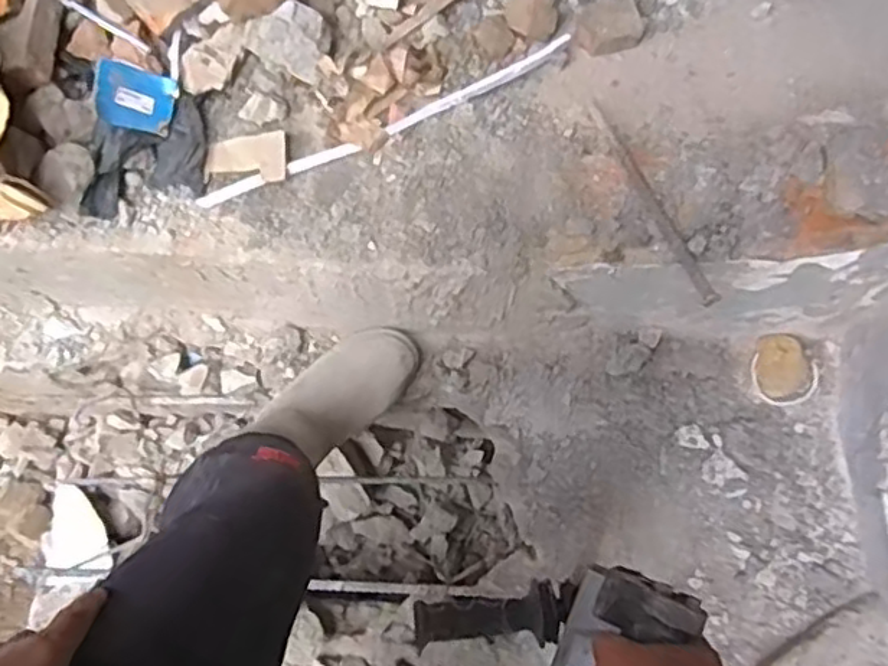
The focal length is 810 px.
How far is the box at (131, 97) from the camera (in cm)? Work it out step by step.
Edges: (93, 87), (175, 109)
Physical size ≈ 9.9 cm
Size in the image = sqrt((175 - 93)^2 + (109 - 87)^2) = 85 px
Distance from the camera = focal length * physical size / size in the image = 810 * 9.9 / 85 = 94.3 cm
